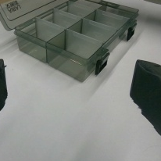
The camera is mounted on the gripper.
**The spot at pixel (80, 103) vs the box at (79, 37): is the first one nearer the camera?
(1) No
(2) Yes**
2

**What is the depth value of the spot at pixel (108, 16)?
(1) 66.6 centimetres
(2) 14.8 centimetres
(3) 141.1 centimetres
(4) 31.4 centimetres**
4

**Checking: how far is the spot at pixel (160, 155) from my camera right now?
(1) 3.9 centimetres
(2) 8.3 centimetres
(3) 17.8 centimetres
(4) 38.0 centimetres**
3

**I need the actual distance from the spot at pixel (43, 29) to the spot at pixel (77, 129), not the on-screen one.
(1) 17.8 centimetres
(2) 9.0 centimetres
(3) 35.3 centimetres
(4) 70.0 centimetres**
1

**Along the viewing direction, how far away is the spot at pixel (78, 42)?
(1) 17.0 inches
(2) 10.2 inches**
2

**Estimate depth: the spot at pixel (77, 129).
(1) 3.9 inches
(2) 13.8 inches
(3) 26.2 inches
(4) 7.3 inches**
4

